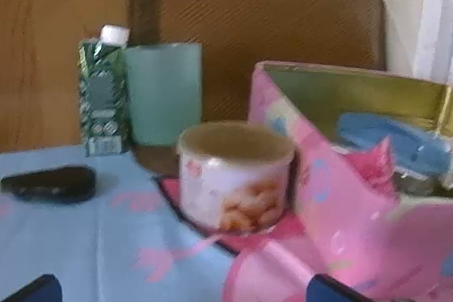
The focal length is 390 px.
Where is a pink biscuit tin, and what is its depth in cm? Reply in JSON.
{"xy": [385, 246], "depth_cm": 19.9}
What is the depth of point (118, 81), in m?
0.390
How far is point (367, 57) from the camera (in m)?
0.510
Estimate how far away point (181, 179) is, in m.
0.297
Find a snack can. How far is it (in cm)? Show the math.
Position in the image: (233, 165)
Edge pixels: (180, 172), (287, 181)
Span in pixels = √((287 − 180)² + (181 − 172)²) = 107 px
True span ≈ 7.9 cm
Distance = focal length × true span / span in pixels = 390 × 7.9 / 107 = 28.8 cm
